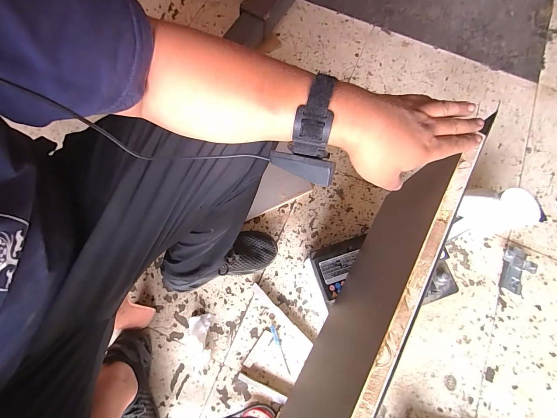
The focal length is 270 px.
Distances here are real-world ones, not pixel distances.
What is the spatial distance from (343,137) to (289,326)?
21.63 inches

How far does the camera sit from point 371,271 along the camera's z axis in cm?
52.3

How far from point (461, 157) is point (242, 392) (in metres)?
0.648

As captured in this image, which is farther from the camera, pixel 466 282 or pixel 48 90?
pixel 466 282

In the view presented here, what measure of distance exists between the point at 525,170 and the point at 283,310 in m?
0.816

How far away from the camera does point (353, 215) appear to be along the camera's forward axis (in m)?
0.752

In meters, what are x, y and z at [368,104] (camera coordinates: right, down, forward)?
(0.084, -0.098, 0.251)

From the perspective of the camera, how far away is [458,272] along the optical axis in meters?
0.713

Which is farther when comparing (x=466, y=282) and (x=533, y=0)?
(x=533, y=0)

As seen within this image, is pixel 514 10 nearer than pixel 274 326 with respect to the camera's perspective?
No

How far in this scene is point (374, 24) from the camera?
0.944 m

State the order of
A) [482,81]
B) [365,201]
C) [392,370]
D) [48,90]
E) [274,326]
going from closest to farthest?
[48,90] < [392,370] < [274,326] < [365,201] < [482,81]

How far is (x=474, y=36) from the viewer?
36.63 inches

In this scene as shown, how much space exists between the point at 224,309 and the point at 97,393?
28.4 cm

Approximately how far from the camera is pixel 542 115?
2.766ft

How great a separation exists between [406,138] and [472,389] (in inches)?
27.61

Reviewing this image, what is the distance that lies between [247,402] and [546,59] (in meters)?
1.392

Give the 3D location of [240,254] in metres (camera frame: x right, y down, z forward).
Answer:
(-0.091, 0.109, 0.650)

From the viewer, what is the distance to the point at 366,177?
0.980 feet

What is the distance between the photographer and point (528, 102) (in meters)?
0.856

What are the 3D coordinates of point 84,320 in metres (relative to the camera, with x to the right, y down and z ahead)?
(-0.233, 0.134, 0.322)

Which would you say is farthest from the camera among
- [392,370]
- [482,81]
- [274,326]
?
[482,81]

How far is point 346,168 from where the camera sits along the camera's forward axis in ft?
2.591
